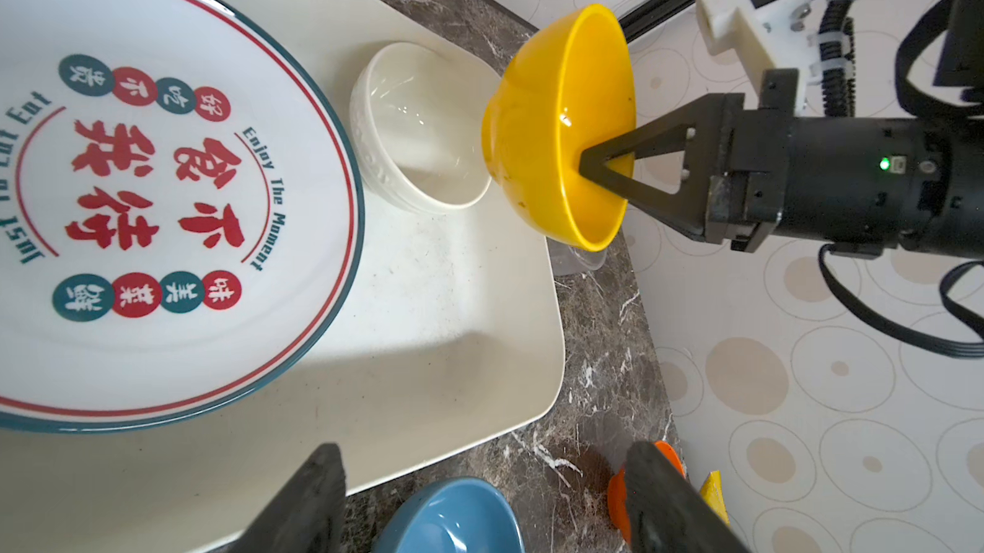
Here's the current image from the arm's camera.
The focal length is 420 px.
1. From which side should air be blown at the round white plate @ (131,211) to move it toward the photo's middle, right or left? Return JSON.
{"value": "left"}
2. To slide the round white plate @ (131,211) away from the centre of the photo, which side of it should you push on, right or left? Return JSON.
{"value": "right"}
